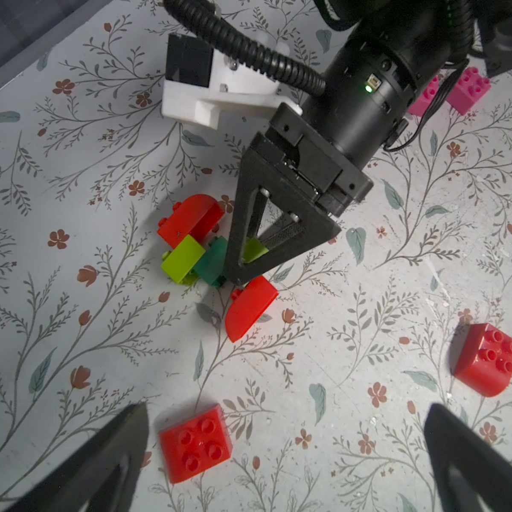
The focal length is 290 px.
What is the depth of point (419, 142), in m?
0.301
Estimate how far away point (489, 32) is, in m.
0.148
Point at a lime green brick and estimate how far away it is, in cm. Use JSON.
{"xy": [179, 262], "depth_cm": 21.7}
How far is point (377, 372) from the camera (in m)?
0.240
